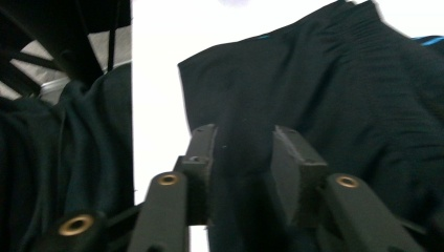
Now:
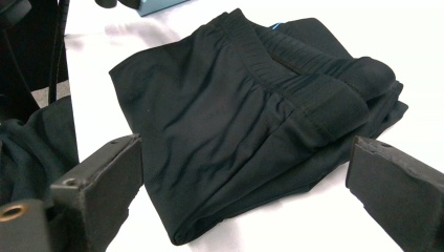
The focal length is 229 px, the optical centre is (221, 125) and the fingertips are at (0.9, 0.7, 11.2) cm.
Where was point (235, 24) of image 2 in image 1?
[363, 29]
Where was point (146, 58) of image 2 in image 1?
[226, 54]
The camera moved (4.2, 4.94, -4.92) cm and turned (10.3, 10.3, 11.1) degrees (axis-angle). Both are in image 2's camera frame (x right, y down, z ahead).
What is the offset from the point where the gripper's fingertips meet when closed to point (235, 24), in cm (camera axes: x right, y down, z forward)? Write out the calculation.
In image 1: (363, 29)
Lens distortion: small
Without the rotation = (363, 29) rotated by (-10.3, -10.3, -11.1) degrees = (291, 62)
Disparity in x = 291 - 235 = 56 px
Pixels from centre = 291 - 221 = 70 px
Depth = (focal length * move right - pixels from centre * move ahead) / disparity = (229 * 4.2 - 70 * (-4.92)) / 56 = (961.8 - (-344.4)) / 56 = 1306.2 / 56 = 23.3 cm
Right of the camera = (x - centre x) * depth / focal length = (235 - 221) * 23.3 / 229 = 1.4 cm
Down from the camera = (y - centre y) * depth / focal length = (24 - 125) * 23.3 / 229 = -10.3 cm
Offset = (right, down, depth) - fingertips = (1.4, -10.3, 23.3) - (0.9, 0.7, 11.2) = (0.5, -11.0, 12.1) cm
If I closed now, would that point be between the fingertips? no
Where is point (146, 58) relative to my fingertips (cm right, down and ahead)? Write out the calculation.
In image 1: (226, 54)
Lens distortion: small
Without the rotation = (226, 54) rotated by (-10.3, -10.3, -11.1) degrees = (176, 101)
Disparity in y = 101 - 58 = 43 px
Pixels from centre = 101 - 125 = -24 px
Depth = (focal length * move down - pixels from centre * move ahead) / disparity = (229 * 4.94 - (-24) * (-4.92)) / 43 = (1131.26 - 118.08) / 43 = 1013.18 / 43 = 23.6 cm
Right of the camera: about -7.8 cm
Down from the camera: about -7.0 cm
Offset = (right, down, depth) - fingertips = (-7.8, -7.0, 23.6) - (0.9, 0.7, 11.2) = (-8.7, -7.7, 12.4) cm
If I closed now, would that point be between the fingertips? no
